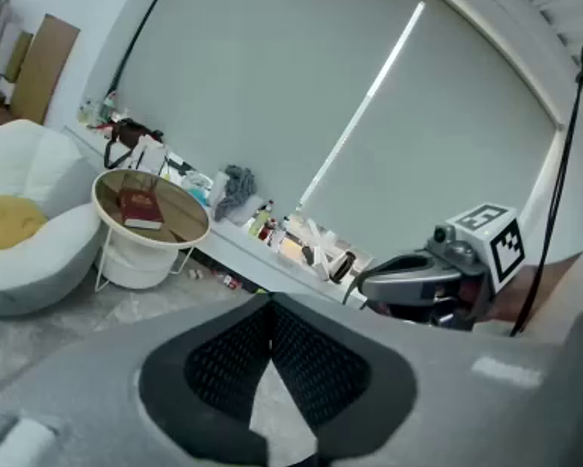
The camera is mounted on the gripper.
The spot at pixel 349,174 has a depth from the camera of one hundred fifty-three centimetres.
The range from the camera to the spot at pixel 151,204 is ninety-three centimetres.
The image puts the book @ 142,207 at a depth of eighty-seven centimetres.
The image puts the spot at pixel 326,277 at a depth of one hundred seventy centimetres.
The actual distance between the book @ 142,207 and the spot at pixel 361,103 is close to one hundred forty-four centimetres.
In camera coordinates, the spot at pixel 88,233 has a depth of seventy-eight centimetres.
